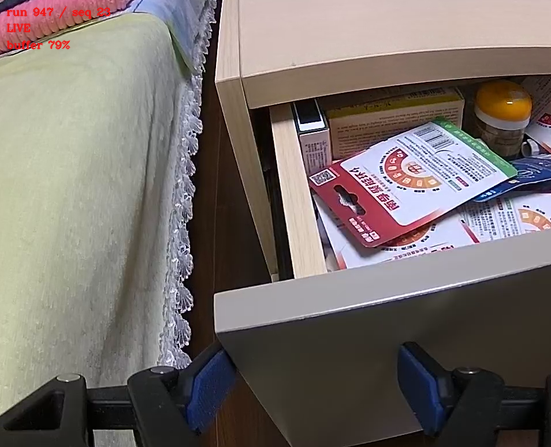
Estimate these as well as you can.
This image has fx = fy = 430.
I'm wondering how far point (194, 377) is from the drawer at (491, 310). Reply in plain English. 91 millimeters
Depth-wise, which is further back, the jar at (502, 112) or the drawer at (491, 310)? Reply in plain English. the jar
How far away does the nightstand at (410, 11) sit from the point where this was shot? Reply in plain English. It's roughly 318 millimeters from the lens.
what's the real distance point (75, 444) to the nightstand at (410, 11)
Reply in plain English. 358 millimeters
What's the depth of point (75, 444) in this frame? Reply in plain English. Looks like 66 millimeters.
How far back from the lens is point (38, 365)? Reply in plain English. Depth: 263 millimeters.
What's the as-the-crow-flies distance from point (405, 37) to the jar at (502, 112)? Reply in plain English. I get 89 millimeters.
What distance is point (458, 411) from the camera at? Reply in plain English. 77 millimeters, roughly.
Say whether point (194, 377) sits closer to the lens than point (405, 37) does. yes
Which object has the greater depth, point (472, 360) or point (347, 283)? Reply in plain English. Point (472, 360), I'd say.
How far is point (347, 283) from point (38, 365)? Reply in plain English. 247 millimeters or so.
